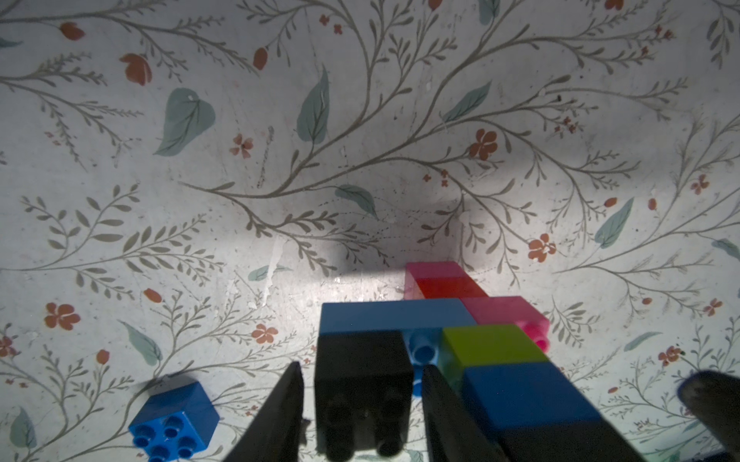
Along the direction of approach, how far does the dark blue lego brick at x=173, y=426 lie ahead of the tips (millimetres)? Digits only.
20
how far to strafe and how far to raise or lower to aim at the dark blue lego brick at x=173, y=426
Answer in millimetres.
left by 109, then down by 67
